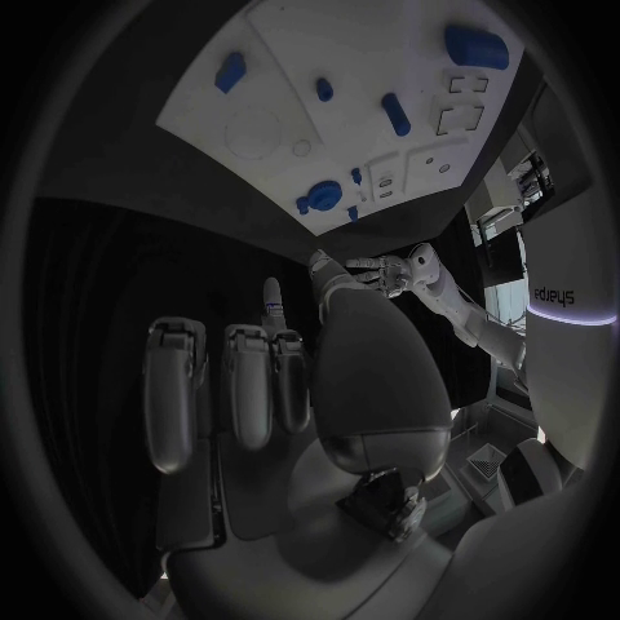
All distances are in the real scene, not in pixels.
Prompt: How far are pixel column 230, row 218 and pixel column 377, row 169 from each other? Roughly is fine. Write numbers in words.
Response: Ten inches

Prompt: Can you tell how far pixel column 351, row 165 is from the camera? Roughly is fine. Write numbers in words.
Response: Nine inches

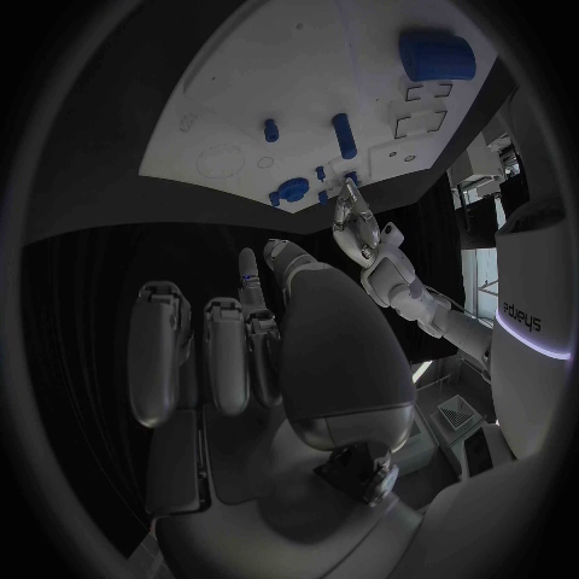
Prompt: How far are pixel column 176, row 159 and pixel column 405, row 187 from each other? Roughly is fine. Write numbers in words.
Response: Twenty-two inches

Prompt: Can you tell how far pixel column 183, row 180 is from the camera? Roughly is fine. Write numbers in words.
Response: Seven inches

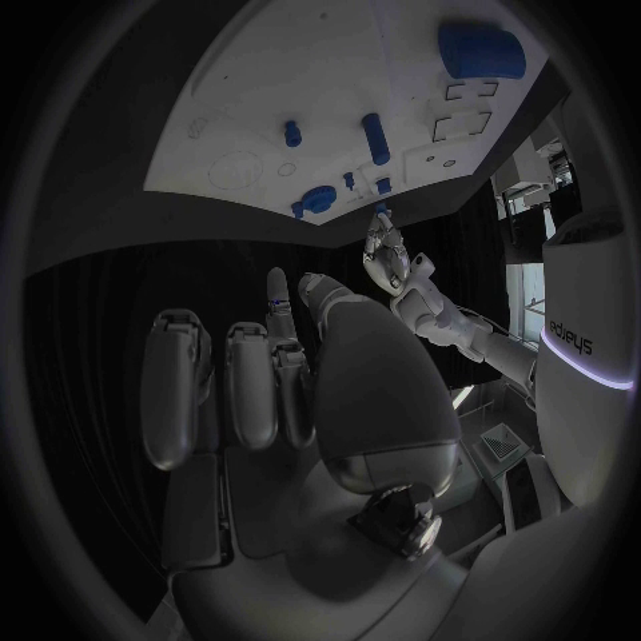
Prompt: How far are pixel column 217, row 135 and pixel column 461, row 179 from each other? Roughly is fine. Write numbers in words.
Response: Eighteen inches

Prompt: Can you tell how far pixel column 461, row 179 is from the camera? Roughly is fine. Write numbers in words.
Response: Eleven inches

